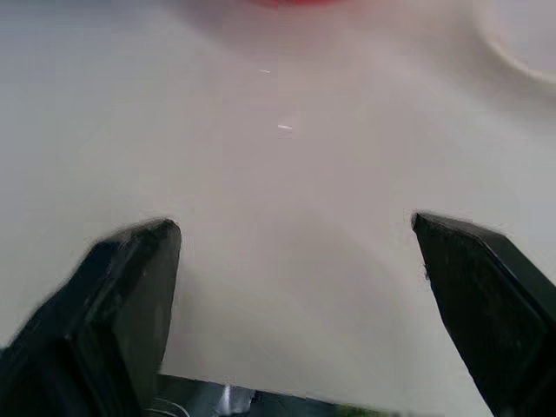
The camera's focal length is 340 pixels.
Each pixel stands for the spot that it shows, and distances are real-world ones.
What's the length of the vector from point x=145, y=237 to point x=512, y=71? 7.4 inches
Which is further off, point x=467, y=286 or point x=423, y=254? Point x=423, y=254
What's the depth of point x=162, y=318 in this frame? 3.2 inches
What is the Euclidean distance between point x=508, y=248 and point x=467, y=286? 0.5 inches
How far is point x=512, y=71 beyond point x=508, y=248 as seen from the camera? 4.0 inches
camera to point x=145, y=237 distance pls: 3.0 inches
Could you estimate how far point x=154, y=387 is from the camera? 3.0 inches
